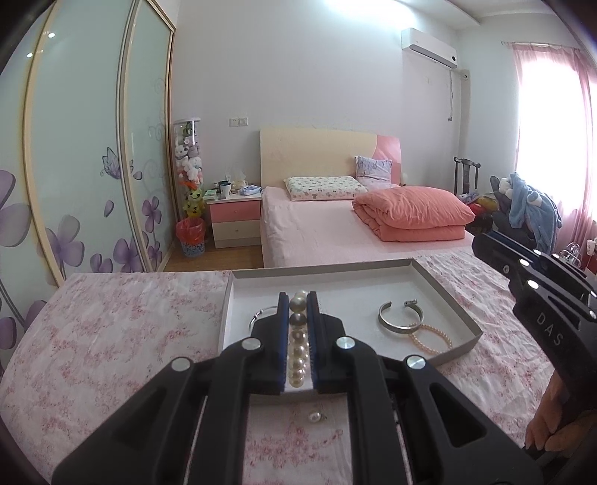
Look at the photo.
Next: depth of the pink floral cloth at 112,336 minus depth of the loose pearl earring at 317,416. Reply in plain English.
Looks like 2.4 inches.

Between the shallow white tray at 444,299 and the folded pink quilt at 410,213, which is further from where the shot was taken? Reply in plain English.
The folded pink quilt, it's more distant.

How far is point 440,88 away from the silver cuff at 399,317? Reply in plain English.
Looks like 124.8 inches.

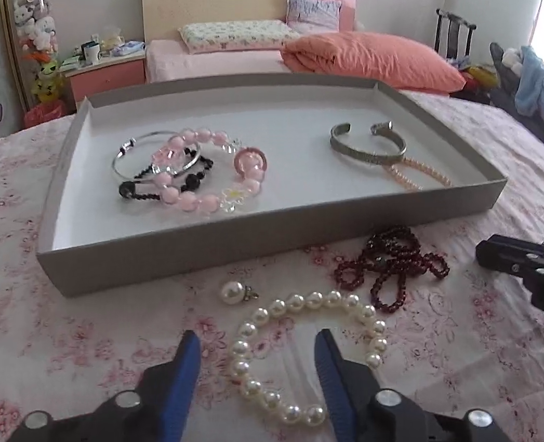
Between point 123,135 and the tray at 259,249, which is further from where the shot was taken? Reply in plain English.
Point 123,135, it's more distant.

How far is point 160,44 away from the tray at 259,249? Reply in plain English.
Looks like 76.8 inches.

